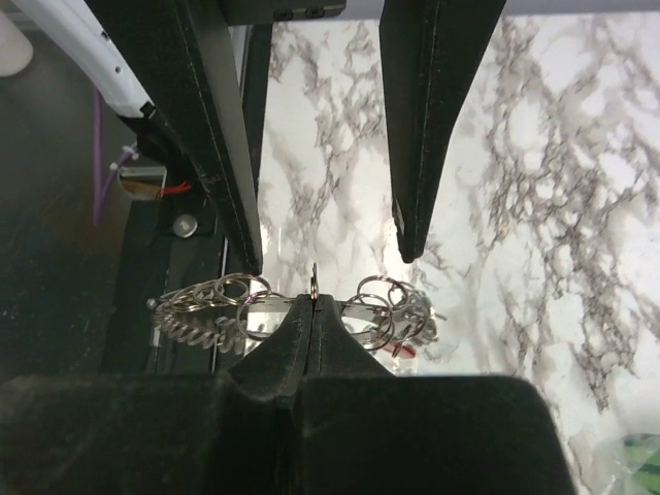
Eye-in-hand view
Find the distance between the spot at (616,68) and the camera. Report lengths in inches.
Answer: It's about 22 in away.
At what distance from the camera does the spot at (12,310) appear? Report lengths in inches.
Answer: It's about 19 in away.
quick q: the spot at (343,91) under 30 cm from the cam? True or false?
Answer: False
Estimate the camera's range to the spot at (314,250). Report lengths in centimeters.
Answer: I'd say 49 cm.
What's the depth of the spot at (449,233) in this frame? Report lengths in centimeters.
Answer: I'd estimate 49 cm.
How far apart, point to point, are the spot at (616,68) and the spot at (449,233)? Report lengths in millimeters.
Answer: Around 352 mm.
